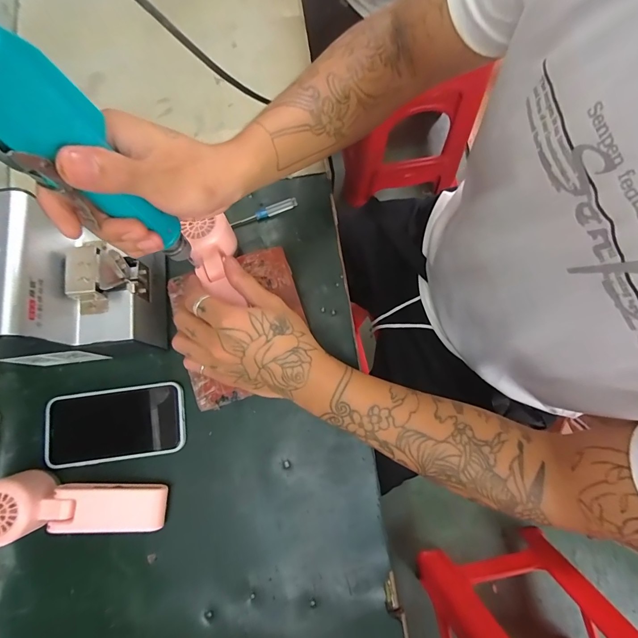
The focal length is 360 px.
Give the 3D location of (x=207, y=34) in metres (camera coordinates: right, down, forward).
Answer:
(-0.153, -0.394, 0.492)

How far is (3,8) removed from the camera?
0.51 meters

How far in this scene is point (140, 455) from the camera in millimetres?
379

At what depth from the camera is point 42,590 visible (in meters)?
0.36

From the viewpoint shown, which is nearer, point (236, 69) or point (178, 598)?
point (178, 598)

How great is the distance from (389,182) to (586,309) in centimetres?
96.1

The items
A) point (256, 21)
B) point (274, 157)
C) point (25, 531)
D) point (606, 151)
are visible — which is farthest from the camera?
point (256, 21)

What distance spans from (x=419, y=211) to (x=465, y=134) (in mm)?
595

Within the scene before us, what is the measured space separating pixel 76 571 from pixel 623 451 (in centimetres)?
50.5

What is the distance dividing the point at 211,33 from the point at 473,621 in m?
1.16

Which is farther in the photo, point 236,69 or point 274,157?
point 236,69

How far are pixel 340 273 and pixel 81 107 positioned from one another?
0.28m

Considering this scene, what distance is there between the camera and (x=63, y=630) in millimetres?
352

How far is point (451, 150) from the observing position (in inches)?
41.30

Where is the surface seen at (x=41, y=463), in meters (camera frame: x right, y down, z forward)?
(-0.294, 0.153, 0.377)

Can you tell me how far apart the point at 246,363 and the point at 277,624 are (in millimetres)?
268

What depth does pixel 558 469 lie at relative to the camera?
0.957 feet

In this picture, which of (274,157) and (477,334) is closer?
(274,157)

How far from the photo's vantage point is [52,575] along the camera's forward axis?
36.1 cm

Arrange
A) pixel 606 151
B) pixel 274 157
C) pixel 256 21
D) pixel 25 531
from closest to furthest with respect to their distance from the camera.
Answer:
pixel 606 151
pixel 274 157
pixel 25 531
pixel 256 21

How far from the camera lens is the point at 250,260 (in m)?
0.39

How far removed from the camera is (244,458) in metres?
0.39

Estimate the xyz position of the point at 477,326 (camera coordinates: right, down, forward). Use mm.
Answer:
(177, 8, 396)
